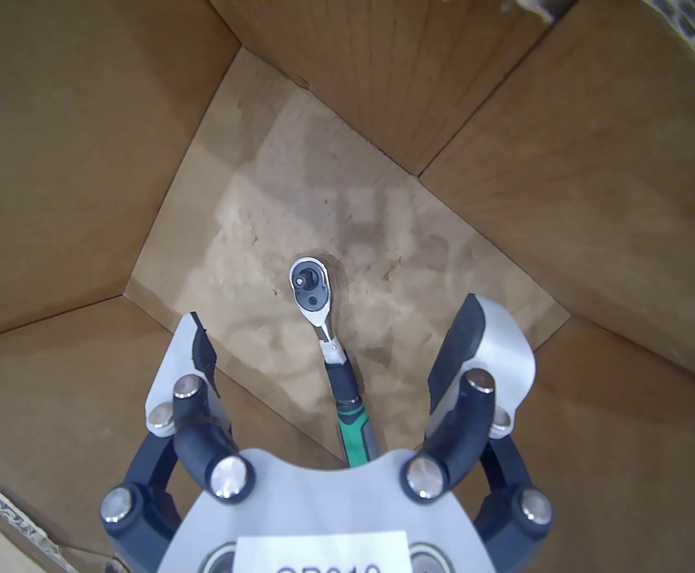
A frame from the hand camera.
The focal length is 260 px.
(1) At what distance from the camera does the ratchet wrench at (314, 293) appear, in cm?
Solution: about 17.7 cm
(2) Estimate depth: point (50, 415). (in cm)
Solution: about 13.4 cm
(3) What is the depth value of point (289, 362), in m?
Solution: about 0.217 m
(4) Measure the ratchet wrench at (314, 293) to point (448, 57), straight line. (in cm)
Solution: about 14.1 cm
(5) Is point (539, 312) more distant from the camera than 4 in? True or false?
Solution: true
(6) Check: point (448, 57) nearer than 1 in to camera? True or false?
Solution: false
